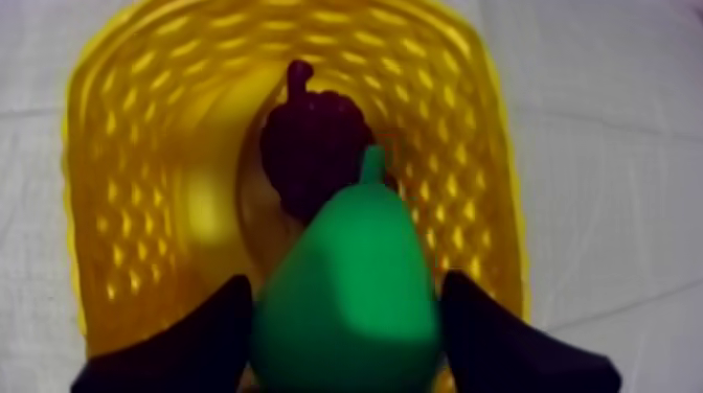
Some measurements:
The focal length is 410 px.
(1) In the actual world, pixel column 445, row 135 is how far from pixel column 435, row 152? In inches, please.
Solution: 0.5
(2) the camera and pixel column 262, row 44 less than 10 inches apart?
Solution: Yes
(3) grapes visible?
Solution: Yes
